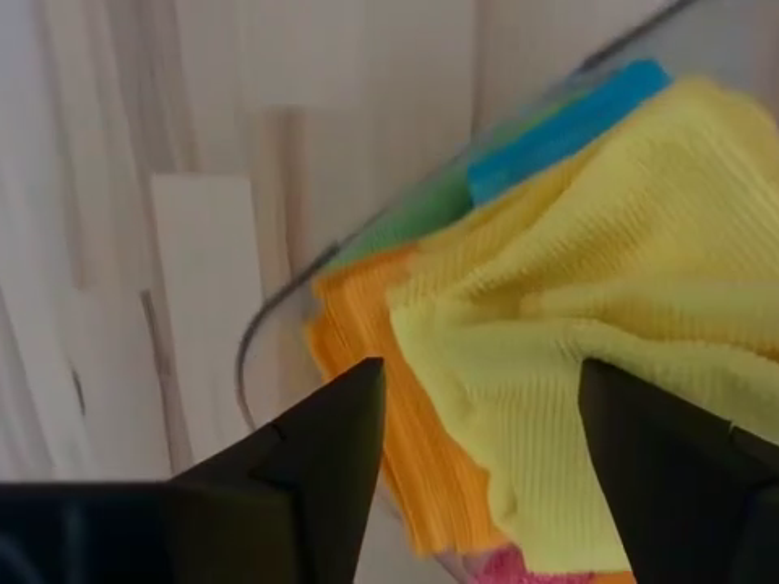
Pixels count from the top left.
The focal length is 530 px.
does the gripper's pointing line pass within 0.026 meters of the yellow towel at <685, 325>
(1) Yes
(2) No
2
